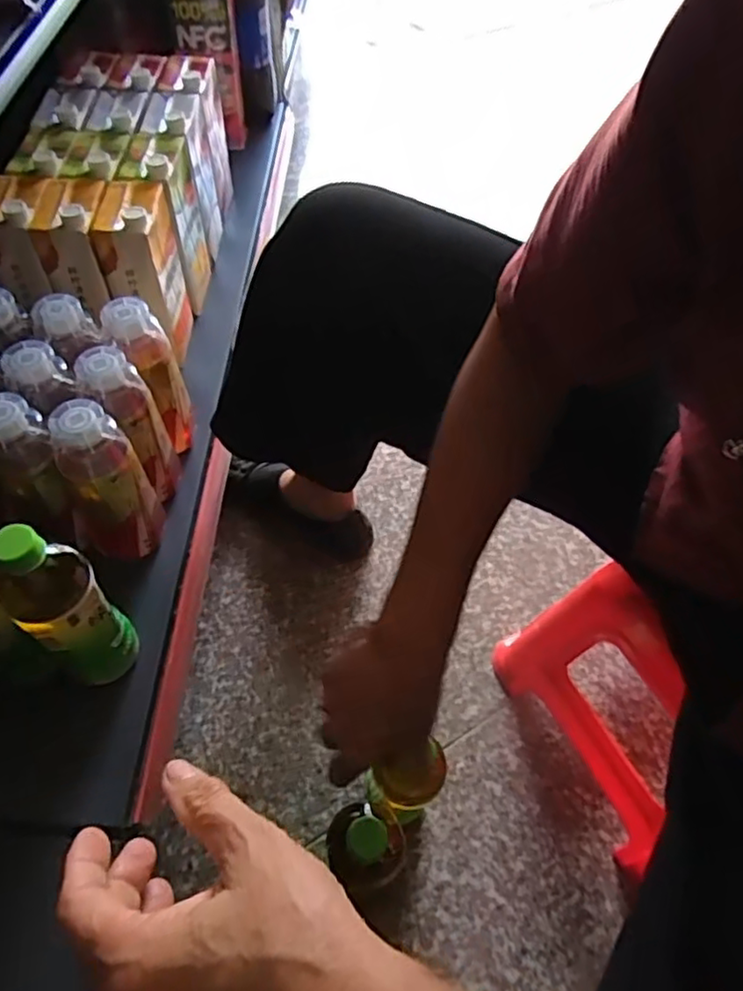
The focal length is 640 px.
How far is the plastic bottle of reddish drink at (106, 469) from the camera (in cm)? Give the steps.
Edge pixels: (78, 398), (139, 559)
Physical size ≈ 16.8 cm
Apparent size = √((139 - 78)² + (559 - 398)²) = 172 px
Depth = focal length × physical size / apparent size = 640 × 16.8 / 172 = 62.5 cm
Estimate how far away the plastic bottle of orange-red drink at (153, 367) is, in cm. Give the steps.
Edge pixels: (106, 304), (191, 442)
Physical size ≈ 18.0 cm
Apparent size = √((191 - 106)² + (442 - 304)²) = 162 px
Depth = focal length × physical size / apparent size = 640 × 18.0 / 162 = 71.1 cm
